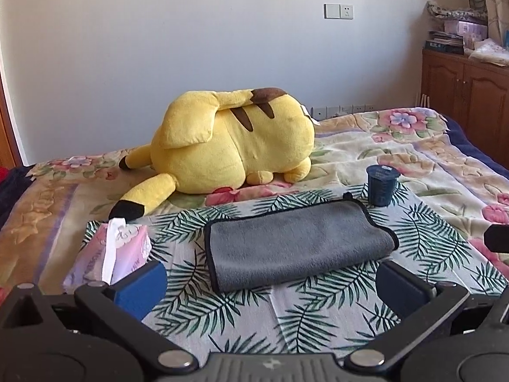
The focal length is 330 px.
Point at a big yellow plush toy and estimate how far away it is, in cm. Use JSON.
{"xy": [213, 141], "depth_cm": 69.2}
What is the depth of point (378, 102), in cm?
187.4
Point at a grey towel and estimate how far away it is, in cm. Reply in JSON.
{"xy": [279, 247], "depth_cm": 51.7}
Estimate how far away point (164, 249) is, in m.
0.522
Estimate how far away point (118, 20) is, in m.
1.354
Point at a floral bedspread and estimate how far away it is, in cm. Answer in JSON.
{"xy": [36, 247], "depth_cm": 50.9}
